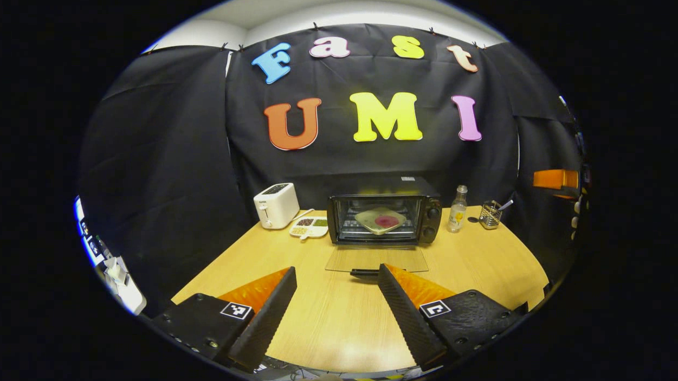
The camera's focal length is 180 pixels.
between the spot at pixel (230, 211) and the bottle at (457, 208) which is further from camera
the spot at pixel (230, 211)
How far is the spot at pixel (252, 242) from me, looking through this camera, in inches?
approx. 22.4 inches
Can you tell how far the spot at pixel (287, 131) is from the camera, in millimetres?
approx. 805 millimetres
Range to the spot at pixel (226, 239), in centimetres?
approx. 79.2 centimetres
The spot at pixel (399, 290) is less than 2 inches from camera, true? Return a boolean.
false
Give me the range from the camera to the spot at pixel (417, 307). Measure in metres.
approx. 0.070 metres
